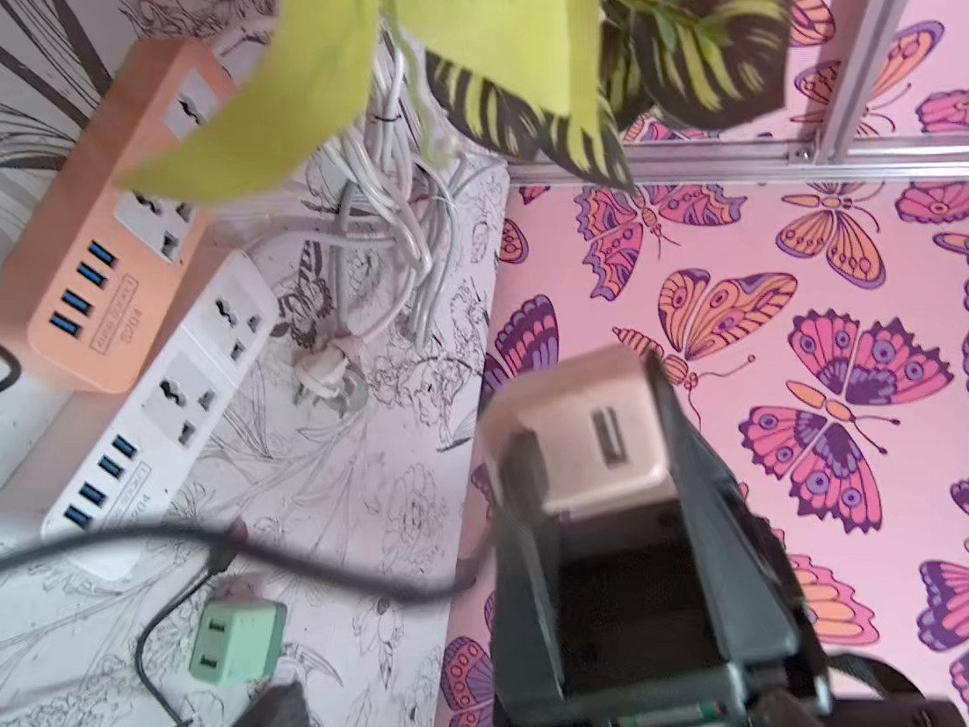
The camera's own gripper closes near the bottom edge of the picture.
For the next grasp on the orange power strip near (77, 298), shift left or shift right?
Left.
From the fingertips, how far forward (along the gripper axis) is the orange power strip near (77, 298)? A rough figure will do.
164 millimeters.
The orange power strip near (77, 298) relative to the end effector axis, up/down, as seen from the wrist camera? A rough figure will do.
11 millimeters up.
